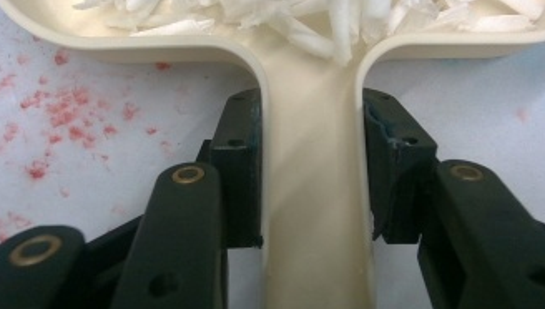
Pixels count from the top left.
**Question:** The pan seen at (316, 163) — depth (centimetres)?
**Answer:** 9.6 centimetres

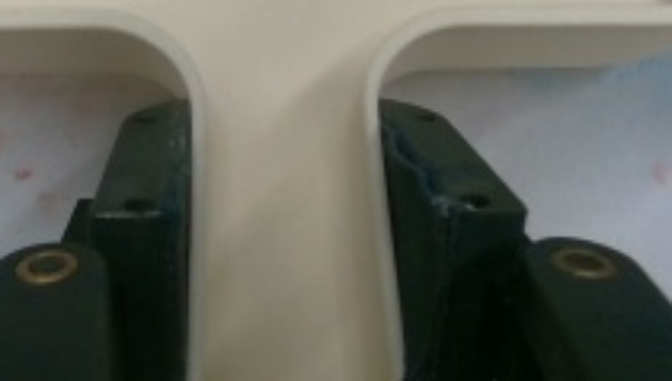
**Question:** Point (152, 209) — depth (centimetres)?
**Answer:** 6.6 centimetres

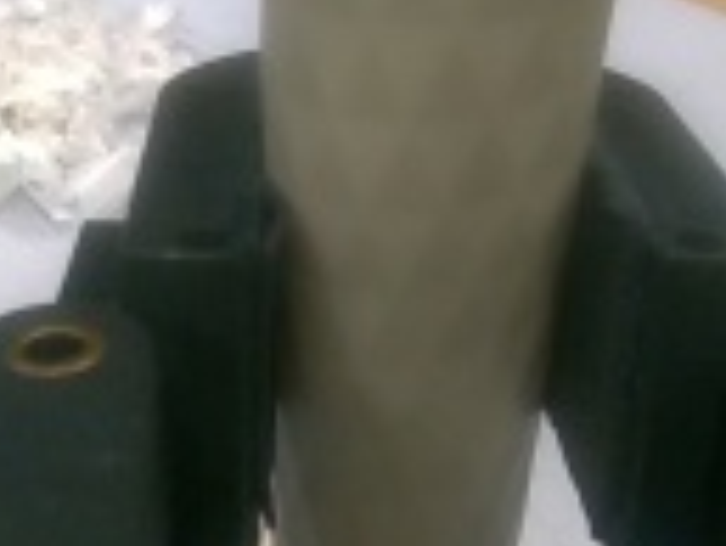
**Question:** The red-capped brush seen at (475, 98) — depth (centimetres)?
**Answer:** 7.7 centimetres

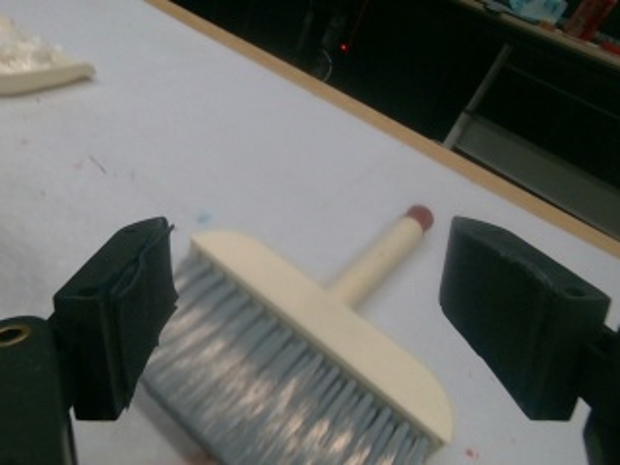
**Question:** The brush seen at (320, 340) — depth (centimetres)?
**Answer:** 20.5 centimetres

